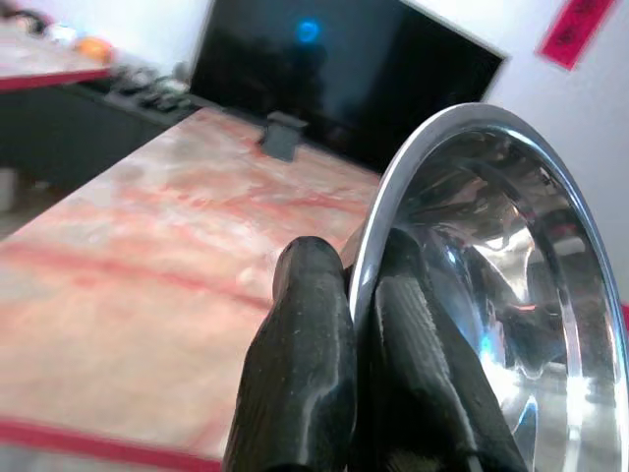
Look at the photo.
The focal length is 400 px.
Operator: what depth is the point at (73, 387) at
Answer in a sentence.
Robot: The point at (73, 387) sits about 8.7 inches away.
Operator: what depth is the point at (493, 369) at
Answer in a sentence.
Robot: The point at (493, 369) sits about 6.5 inches away.
Operator: what depth is the point at (613, 436) at
Answer in a sentence.
Robot: The point at (613, 436) sits about 6.1 inches away.
Operator: what depth is the point at (265, 163) at
Answer in a sentence.
Robot: The point at (265, 163) sits about 32.4 inches away.
Operator: what depth is the point at (495, 296) at
Answer in a sentence.
Robot: The point at (495, 296) sits about 6.6 inches away.
Operator: what depth is the point at (456, 132) at
Answer in a sentence.
Robot: The point at (456, 132) sits about 4.2 inches away.
